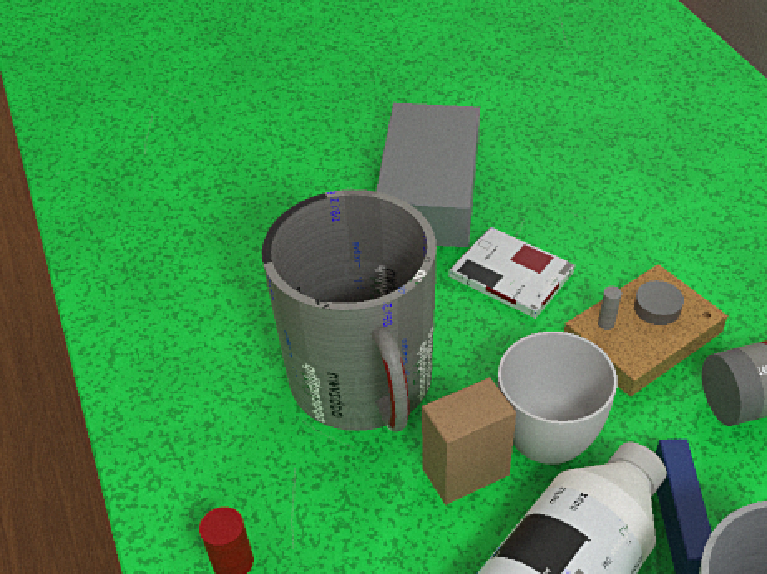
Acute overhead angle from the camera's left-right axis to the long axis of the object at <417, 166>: 83 deg
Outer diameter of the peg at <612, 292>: 11 mm
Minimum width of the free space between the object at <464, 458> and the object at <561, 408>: 5 mm
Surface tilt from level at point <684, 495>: 0 deg
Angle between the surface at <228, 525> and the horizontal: 0 deg
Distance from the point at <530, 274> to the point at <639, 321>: 84 mm
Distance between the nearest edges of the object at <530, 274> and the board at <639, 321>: 25 mm
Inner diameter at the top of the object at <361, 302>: 87 mm
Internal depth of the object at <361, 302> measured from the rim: 108 mm
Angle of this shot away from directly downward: 44 deg
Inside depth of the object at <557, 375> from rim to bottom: 49 mm
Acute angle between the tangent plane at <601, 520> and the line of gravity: 76 deg
